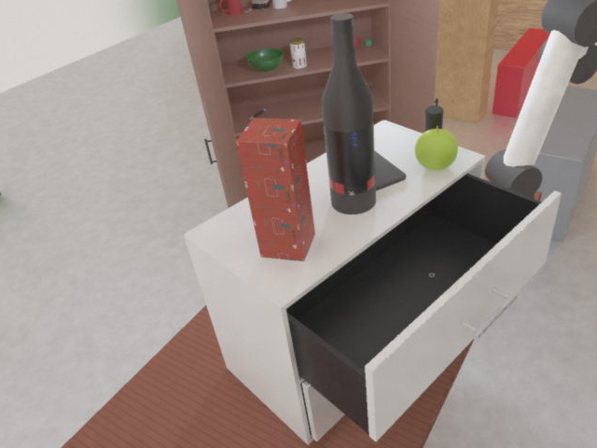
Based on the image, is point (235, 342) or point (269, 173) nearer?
point (269, 173)

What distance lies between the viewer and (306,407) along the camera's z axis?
855 mm

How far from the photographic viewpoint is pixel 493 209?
0.949 metres

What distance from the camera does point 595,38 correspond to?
3.541 feet

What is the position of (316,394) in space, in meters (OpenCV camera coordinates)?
(0.029, 0.273, 0.829)

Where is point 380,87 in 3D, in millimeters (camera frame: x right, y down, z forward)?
(438, -733, 2756)

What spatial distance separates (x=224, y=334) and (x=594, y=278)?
1955 mm

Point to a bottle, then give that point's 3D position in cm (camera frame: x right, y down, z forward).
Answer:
(348, 126), at (7.2, -14.0, 74.3)

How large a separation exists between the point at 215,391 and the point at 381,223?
0.484 metres

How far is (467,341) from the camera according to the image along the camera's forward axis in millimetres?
802

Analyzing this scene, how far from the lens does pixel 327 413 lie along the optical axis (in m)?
0.883

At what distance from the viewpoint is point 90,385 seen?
7.036ft

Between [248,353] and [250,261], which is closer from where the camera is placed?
[250,261]

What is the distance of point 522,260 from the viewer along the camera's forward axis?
83.5cm

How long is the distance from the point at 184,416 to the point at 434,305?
0.559 metres

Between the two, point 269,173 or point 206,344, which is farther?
point 206,344

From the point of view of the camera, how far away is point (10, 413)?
2.087 m

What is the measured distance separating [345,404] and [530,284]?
1829 mm

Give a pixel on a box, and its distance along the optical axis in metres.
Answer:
(277,187), 0.690 metres
